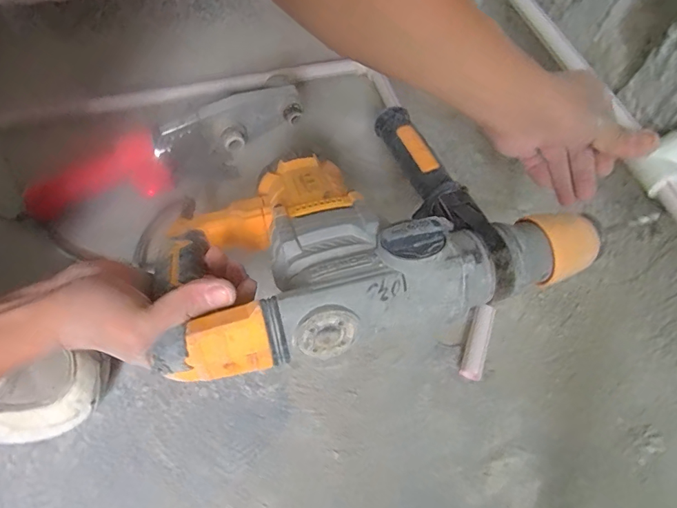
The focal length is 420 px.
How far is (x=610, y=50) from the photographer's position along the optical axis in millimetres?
431

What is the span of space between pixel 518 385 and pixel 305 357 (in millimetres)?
216

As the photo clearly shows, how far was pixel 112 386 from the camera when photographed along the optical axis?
41.6cm

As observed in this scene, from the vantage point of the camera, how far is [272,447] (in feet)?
1.290

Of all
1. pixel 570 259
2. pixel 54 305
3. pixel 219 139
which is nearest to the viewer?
pixel 54 305

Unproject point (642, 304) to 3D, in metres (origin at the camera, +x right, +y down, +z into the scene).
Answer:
(0.302, 0.050, 0.420)

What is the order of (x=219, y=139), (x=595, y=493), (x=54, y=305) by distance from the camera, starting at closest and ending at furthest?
(x=54, y=305) < (x=595, y=493) < (x=219, y=139)

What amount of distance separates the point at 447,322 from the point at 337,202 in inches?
5.21

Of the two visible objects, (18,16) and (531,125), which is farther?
(18,16)

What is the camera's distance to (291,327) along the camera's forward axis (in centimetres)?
28.5

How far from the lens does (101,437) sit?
0.395 m

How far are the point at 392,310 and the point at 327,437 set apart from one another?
0.566ft

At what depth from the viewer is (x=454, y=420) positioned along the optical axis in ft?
1.323

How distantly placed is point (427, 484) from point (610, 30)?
0.475 metres

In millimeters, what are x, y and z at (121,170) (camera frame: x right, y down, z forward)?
(-266, -102, 518)

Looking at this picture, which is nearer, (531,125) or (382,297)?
(382,297)

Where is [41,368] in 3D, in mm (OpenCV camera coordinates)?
(-256, 99, 365)

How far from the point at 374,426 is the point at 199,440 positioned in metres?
0.165

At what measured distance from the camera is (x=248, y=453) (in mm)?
391

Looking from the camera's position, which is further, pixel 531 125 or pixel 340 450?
pixel 340 450

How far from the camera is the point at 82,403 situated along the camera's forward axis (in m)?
0.373

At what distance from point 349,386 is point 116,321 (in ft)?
0.767

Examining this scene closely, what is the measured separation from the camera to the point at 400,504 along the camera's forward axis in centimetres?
36.9
